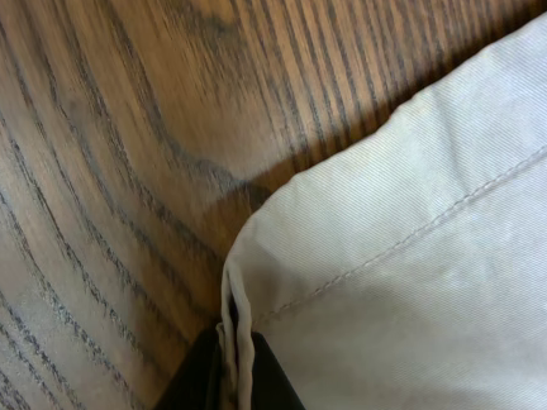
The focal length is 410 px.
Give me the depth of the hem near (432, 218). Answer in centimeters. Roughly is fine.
10 cm
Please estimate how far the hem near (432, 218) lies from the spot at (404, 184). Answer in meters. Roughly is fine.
0.01 m
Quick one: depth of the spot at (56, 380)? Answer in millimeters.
90 mm
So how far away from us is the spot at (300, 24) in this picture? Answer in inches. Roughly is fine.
3 in
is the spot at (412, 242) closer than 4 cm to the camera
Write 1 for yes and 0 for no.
0
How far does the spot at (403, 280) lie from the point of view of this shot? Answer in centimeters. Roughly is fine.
10 cm
